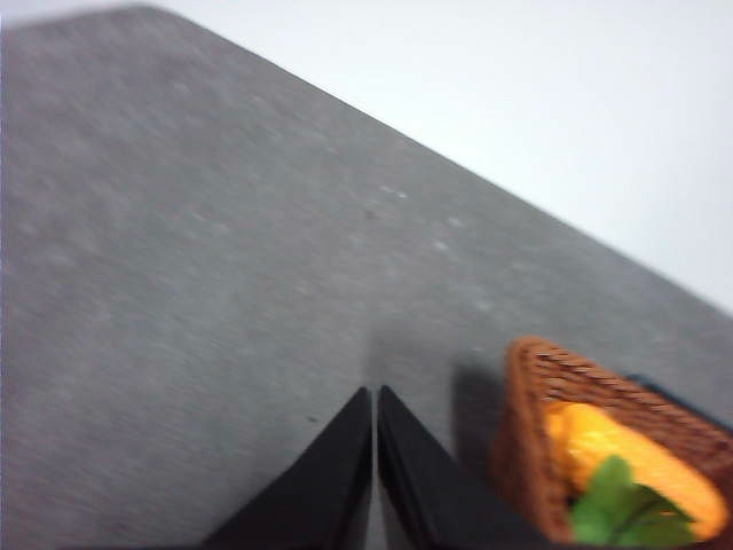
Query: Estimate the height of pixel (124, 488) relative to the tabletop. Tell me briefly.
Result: Measured up from the tabletop, pixel (124, 488) is at 0.0 cm.
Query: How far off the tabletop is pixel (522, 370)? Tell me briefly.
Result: Measured up from the tabletop, pixel (522, 370) is at 6.6 cm.
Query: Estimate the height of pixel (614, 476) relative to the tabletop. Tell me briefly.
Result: Measured up from the tabletop, pixel (614, 476) is at 7.3 cm.
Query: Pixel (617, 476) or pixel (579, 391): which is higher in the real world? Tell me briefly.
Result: The one that's higher is pixel (617, 476).
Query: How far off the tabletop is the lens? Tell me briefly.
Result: The camera is 20.8 cm above the tabletop.
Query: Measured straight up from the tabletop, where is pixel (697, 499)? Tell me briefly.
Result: Measured up from the tabletop, pixel (697, 499) is at 5.2 cm.
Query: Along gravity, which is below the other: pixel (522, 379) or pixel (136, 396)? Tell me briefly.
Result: The one that's lower is pixel (136, 396).
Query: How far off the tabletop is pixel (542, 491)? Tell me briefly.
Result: Relative to the tabletop, the height of pixel (542, 491) is 6.6 cm.
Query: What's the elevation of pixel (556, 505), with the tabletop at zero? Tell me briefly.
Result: Measured up from the tabletop, pixel (556, 505) is at 6.7 cm.
